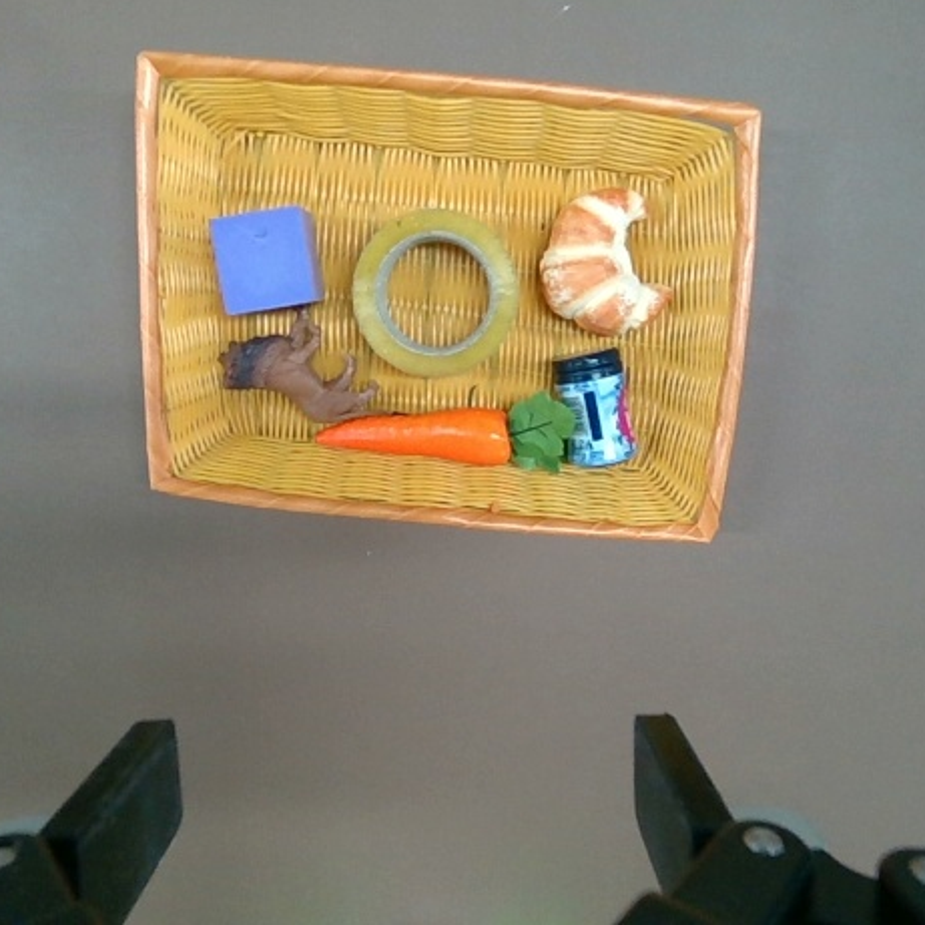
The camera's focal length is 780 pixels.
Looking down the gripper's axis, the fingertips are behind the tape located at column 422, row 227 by 37 cm.
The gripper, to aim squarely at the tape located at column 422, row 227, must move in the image up.
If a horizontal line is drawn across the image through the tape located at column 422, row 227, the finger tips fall below it.
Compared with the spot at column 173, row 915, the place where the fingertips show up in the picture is higher.
